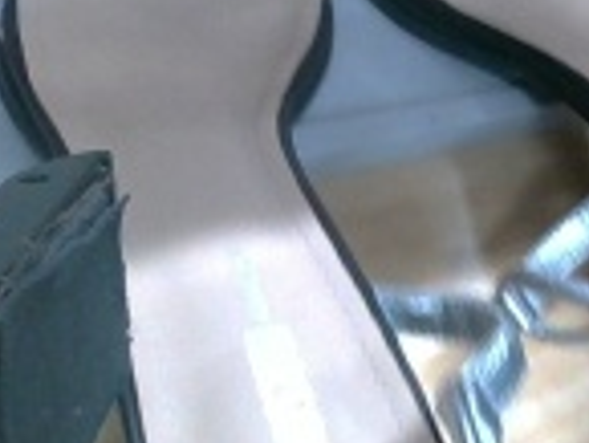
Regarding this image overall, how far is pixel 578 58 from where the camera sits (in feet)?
0.795

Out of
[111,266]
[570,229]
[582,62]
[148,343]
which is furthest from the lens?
[582,62]

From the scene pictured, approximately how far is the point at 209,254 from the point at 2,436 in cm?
8.9

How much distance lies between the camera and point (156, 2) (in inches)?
8.41

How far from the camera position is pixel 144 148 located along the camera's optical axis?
0.600 feet

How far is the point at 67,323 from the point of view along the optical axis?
0.085 m

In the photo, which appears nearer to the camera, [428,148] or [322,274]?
[322,274]

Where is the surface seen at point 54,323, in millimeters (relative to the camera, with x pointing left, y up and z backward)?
(22, -9, -83)

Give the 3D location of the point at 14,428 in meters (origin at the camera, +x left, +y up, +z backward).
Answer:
(0.023, -0.017, -0.075)

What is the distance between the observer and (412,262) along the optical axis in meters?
0.231

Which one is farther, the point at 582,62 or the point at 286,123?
the point at 582,62

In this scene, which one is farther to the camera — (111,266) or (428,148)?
(428,148)

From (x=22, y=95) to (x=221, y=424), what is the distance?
8.8cm

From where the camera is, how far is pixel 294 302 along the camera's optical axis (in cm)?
15.8

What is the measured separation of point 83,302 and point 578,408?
171 millimetres

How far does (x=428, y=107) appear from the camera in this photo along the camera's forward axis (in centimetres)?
24.7

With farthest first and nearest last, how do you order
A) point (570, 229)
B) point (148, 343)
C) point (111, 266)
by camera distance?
point (570, 229) → point (148, 343) → point (111, 266)

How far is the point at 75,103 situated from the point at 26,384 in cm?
12.0

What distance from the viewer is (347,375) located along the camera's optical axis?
5.88 inches

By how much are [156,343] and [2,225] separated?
0.066 metres

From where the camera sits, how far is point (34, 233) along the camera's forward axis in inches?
3.32

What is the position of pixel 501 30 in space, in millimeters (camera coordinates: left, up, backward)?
(-59, 54, -249)
